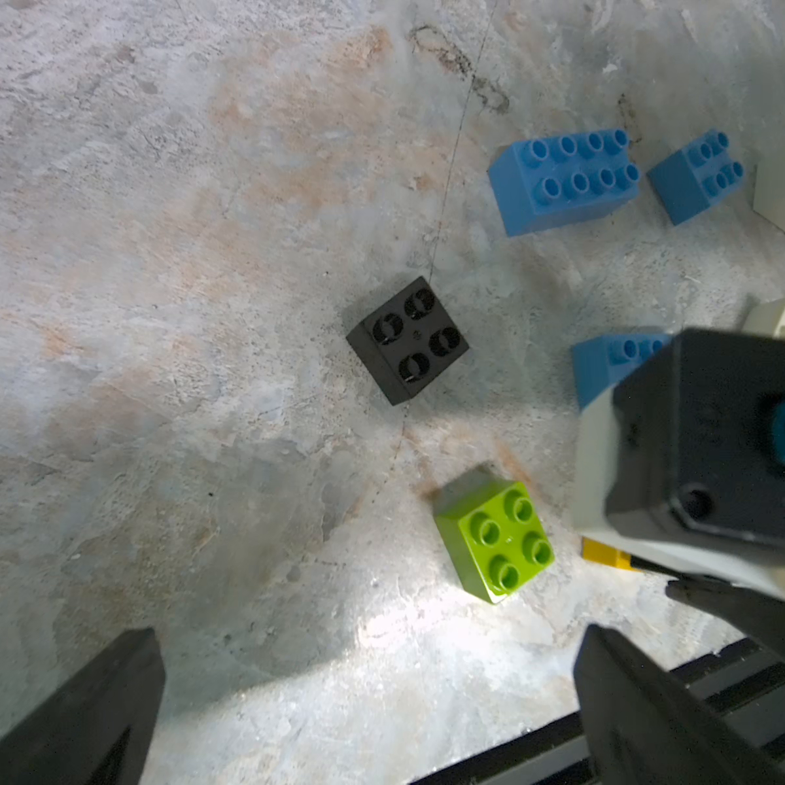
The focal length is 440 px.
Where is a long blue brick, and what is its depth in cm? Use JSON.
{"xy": [563, 180], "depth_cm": 19.3}
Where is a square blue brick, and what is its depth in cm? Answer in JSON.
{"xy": [698, 176], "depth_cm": 22.2}
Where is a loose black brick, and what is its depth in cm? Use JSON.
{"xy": [409, 337], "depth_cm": 16.0}
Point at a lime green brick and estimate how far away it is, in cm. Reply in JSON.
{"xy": [492, 534], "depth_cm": 15.7}
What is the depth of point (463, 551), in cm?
16.1
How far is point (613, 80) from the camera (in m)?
0.240
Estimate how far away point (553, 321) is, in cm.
20.5
